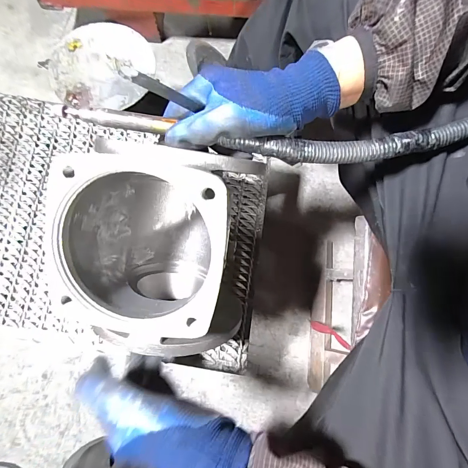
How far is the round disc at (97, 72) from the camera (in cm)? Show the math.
Edges: (48, 66), (156, 66)
Actual size ≈ 17.5 cm
Apparent size = 156 - 48 = 108 px
Focal length ≈ 290 px
Distance from the camera = focal length · actual size / apparent size = 290 · 17.5 / 108 = 47.0 cm
